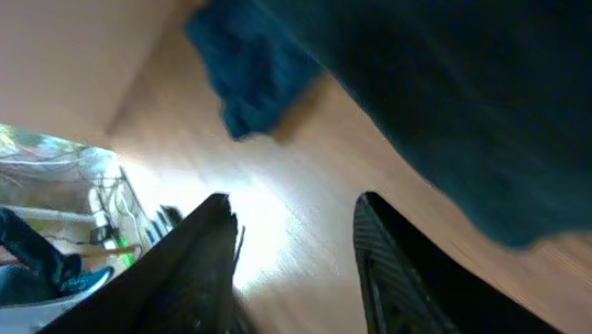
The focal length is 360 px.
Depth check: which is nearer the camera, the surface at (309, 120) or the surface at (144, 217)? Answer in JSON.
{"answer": "surface at (309, 120)"}
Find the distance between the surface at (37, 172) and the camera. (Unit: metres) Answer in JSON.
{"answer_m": 2.248}
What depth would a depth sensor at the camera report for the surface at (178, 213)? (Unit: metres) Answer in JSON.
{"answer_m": 0.620}
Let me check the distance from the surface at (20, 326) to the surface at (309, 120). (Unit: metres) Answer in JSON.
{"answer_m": 0.366}
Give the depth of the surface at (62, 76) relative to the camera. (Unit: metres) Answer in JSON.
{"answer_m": 0.724}
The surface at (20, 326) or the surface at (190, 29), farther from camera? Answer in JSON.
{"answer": "surface at (190, 29)"}
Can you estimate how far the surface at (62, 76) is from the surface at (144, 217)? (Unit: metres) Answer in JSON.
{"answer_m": 0.342}
